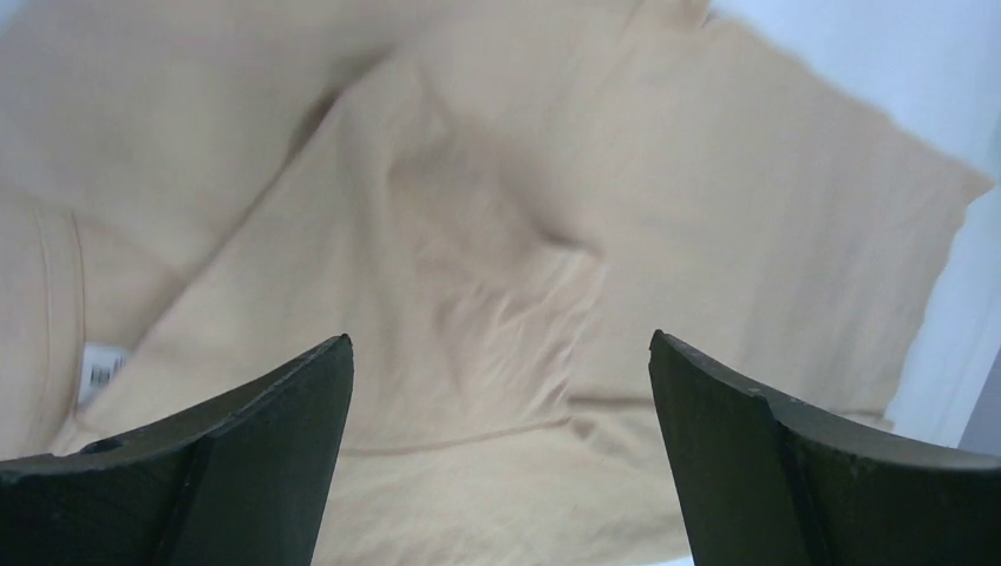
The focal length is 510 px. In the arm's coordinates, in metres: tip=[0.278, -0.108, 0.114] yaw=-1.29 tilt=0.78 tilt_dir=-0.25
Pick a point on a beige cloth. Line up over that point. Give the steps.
Beige cloth: pixel (586, 177)
Spot straight below the gripper: (404, 278)
Error right in the picture ≈ 0.101 m
Error up in the picture ≈ 0.046 m
Picture right, in the arm's axes = (cos(yaw), sin(yaw)) = (cos(-1.29), sin(-1.29)) = (0.277, -0.961)
Picture up, in the arm's axes = (-sin(yaw), cos(yaw)) = (0.961, 0.277)
Move = error right × picture right + error up × picture up = 0.101 × (0.277, -0.961) + 0.046 × (0.961, 0.277) = (0.072, -0.084) m
Goal = tip + move = (0.278, -0.108) + (0.072, -0.084) = (0.350, -0.192) m
Length of the move = √(0.072² + (-0.084)²) = 0.111 m
Lined up already (within 0.02 m)? 0.111 ≥ 0.02, so no
